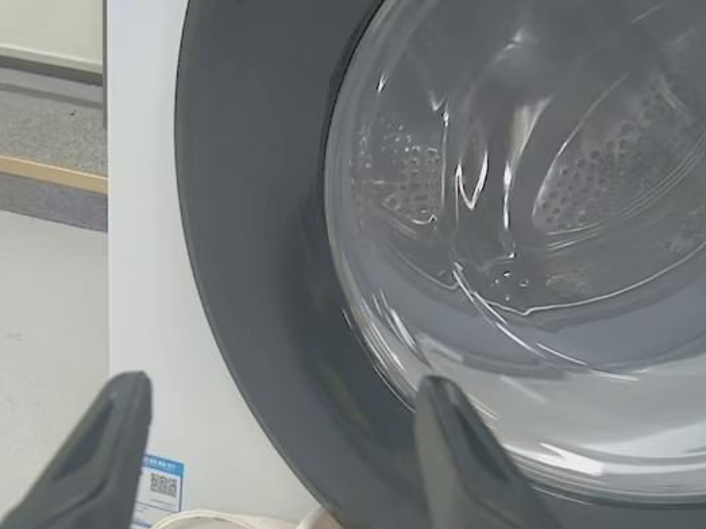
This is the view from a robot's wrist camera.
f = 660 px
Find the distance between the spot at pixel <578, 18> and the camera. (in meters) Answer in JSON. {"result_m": 0.393}
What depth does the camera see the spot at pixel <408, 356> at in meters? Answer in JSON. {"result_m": 0.489}
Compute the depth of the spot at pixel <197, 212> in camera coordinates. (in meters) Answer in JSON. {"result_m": 0.419}
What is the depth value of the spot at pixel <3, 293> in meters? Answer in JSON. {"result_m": 1.031}
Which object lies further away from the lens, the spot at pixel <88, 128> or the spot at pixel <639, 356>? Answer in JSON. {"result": "spot at pixel <88, 128>"}
